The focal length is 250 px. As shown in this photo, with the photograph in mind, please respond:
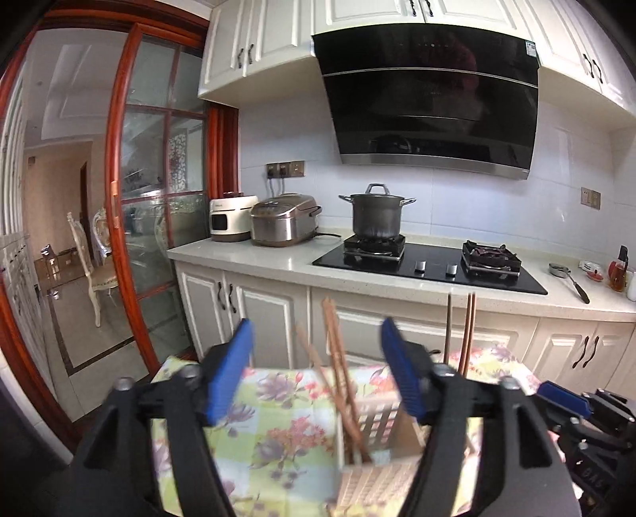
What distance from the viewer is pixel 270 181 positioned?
4.575 feet

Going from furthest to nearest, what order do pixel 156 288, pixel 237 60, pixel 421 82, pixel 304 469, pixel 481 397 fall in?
pixel 156 288, pixel 237 60, pixel 421 82, pixel 304 469, pixel 481 397

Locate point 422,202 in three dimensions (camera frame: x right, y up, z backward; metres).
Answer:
(0.503, 0.283, -1.075)

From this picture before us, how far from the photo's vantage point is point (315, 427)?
320 mm

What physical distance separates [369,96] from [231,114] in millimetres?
979

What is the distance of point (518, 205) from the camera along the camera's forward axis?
0.857m

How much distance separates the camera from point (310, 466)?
249 mm

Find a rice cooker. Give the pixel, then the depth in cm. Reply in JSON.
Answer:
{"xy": [285, 220], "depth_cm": 101.4}

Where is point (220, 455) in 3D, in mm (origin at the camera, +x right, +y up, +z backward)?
(-139, -279, -252)

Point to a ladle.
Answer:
(565, 273)

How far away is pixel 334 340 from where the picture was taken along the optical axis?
0.718 feet

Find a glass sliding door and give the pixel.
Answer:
(154, 199)

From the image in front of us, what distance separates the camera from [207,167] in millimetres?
1363

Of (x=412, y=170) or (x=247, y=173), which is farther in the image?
(x=247, y=173)

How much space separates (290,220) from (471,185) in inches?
33.77

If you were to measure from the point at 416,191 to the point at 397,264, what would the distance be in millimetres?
490

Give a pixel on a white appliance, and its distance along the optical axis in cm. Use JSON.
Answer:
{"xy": [229, 219], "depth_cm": 112.6}

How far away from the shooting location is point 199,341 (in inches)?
47.01

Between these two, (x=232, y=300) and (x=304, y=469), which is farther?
(x=232, y=300)

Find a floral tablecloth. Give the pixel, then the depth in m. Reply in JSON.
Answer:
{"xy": [274, 429], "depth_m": 0.313}

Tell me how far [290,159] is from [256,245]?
556 millimetres

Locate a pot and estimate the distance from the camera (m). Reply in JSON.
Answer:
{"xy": [376, 211], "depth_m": 0.834}

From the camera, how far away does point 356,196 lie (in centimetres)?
85.7
